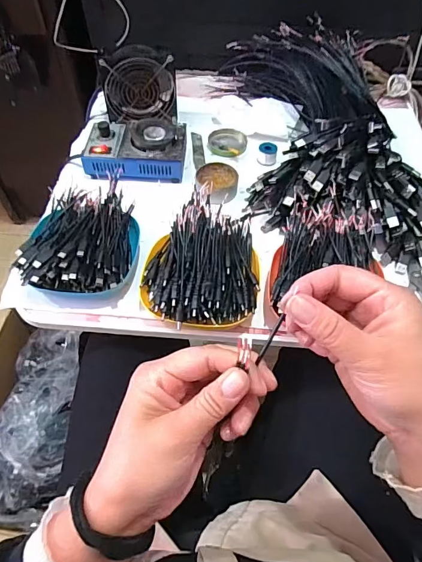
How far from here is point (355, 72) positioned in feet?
2.403

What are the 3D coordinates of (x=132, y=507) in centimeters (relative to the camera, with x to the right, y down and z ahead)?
(-4.5, 13.0, 22.8)

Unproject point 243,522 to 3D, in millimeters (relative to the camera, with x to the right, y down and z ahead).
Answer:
(32, 238, 391)

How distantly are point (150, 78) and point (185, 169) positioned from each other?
158mm

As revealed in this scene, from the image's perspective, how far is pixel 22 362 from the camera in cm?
80.7

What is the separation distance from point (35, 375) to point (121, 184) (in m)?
0.383

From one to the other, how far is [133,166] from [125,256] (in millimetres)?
169

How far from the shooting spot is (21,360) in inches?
31.86

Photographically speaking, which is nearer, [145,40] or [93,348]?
[93,348]

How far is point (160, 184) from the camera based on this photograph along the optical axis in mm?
598

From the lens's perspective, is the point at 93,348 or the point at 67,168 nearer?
the point at 93,348

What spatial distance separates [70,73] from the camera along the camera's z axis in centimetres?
86.2

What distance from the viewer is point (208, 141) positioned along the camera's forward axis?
2.210 feet

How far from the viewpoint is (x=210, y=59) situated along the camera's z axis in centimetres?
79.0

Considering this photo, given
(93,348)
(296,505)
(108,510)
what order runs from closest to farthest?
(108,510), (296,505), (93,348)

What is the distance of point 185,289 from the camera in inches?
17.26

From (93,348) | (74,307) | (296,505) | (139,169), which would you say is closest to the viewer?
(296,505)

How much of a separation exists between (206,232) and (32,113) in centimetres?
61.5

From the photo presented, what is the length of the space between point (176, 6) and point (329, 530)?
83.7 centimetres

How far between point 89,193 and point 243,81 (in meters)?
0.423

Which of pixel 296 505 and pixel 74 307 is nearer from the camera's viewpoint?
pixel 296 505

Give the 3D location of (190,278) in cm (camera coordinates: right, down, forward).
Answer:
(-2.3, -0.3, 44.7)

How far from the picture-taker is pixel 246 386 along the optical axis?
241 millimetres
